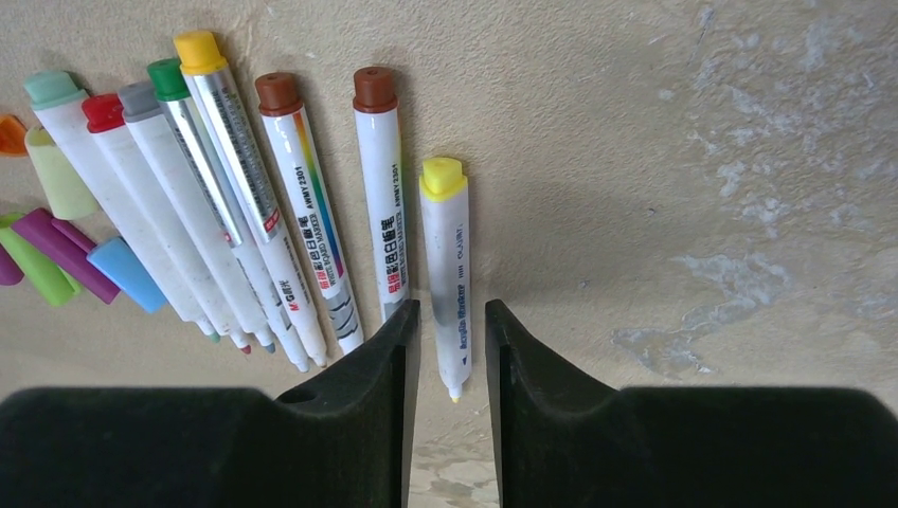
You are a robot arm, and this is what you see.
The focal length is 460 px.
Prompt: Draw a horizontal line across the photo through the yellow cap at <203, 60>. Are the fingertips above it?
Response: no

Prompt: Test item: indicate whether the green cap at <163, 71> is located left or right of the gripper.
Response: left

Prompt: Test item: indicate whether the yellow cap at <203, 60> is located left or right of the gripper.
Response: left

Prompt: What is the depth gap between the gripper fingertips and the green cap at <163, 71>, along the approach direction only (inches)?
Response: 0.9

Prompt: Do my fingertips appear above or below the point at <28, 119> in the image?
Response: below

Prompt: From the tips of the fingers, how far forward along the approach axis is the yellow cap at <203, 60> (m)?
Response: 0.023

